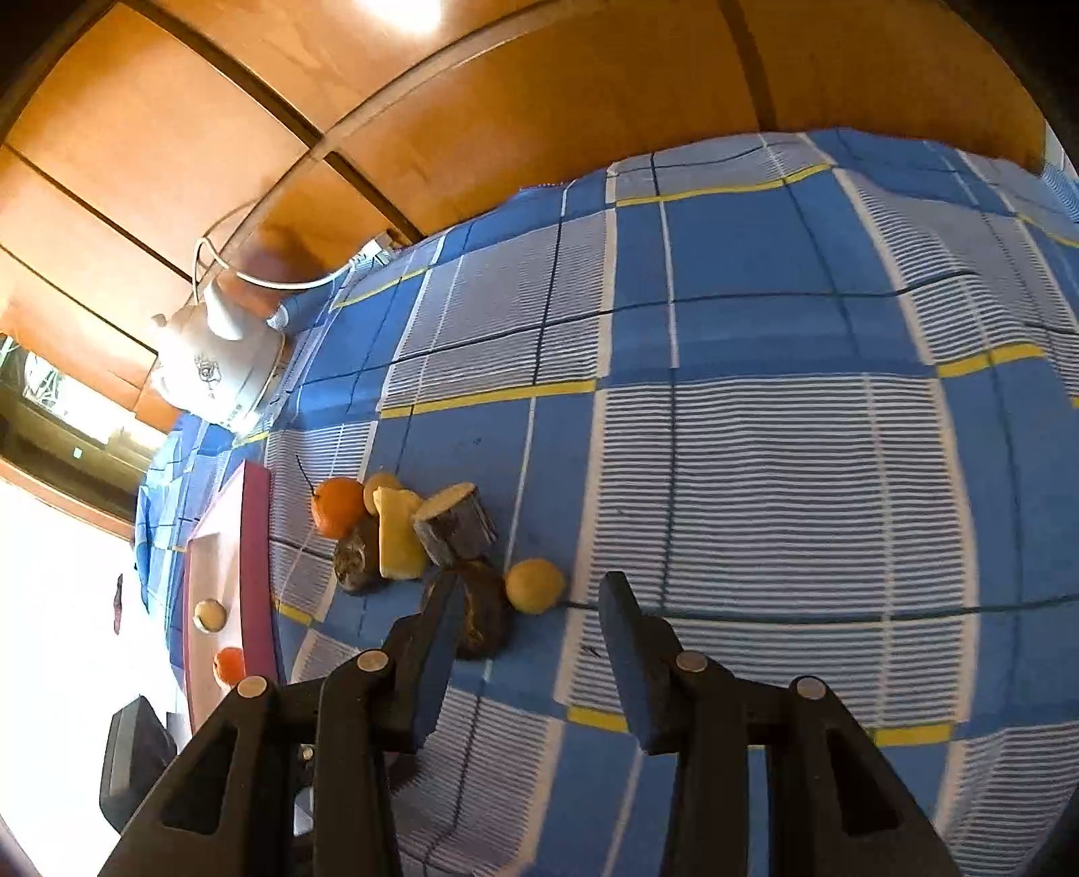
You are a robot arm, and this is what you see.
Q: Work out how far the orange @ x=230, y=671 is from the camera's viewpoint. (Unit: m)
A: 0.231 metres.
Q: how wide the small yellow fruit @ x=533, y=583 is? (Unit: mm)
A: Approximately 25 millimetres.
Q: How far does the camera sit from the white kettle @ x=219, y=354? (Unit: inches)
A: Estimated at 14.1 inches.
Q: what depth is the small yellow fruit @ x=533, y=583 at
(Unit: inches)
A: Depth: 6.5 inches.
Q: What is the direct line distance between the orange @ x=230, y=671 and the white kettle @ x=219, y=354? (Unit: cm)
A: About 33.7 centimetres.
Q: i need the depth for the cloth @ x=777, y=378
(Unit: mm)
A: 160 millimetres from the camera.
